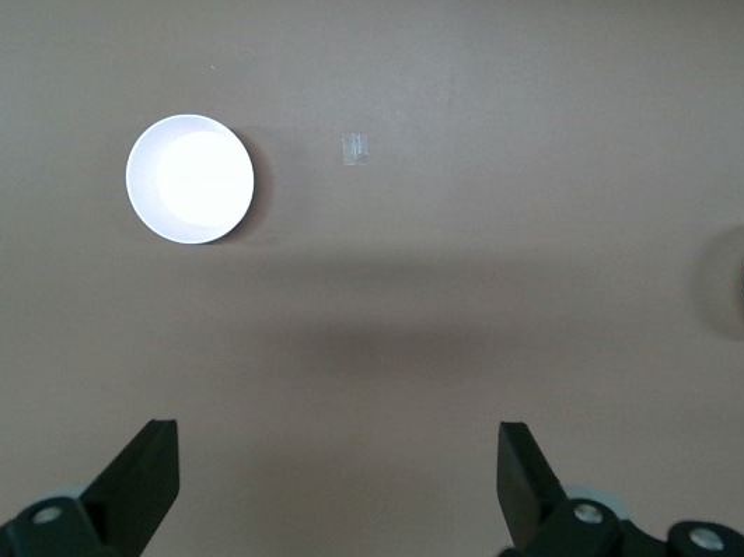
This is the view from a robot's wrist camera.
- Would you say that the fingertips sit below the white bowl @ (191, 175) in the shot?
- Yes.
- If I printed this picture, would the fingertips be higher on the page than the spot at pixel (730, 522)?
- Yes.
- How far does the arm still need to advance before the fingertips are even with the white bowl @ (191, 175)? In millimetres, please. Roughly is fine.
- 387 mm.
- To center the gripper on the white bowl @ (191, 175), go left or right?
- Left.
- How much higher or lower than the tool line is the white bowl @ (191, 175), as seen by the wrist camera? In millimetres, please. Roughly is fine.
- Up by 80 mm.
